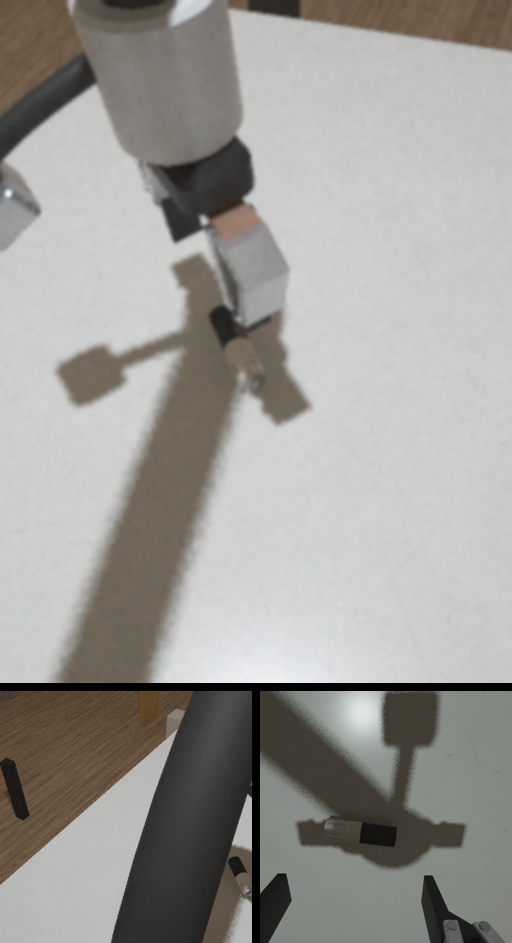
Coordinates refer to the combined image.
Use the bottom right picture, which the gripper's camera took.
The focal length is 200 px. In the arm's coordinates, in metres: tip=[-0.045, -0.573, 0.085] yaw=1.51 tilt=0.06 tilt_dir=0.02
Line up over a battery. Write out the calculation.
Battery: at (360, 832)
Where the gripper would land: (364, 834)
Offset right in the picture ≈ -0.003 m
Offset up in the picture ≈ 0.002 m
Picture right, in the arm's axes = (cos(yaw), sin(yaw)) = (cos(1.51), sin(1.51)) = (0.061, 0.998)
Picture up, in the arm's axes = (-sin(yaw), cos(yaw)) = (-0.998, 0.061)
Move = offset right · picture right + offset up · picture up = -0.003 · (0.061, 0.998) + 0.002 · (-0.998, 0.061) = (-0.002, -0.003) m
Goal = tip + move = (-0.045, -0.573) + (-0.002, -0.003) = (-0.047, -0.576) m
Length of the move = √((-0.002)² + (-0.003)²) = 0.004 m
Lined up already (within 0.02 m)? 0.004 < 0.02, so yes
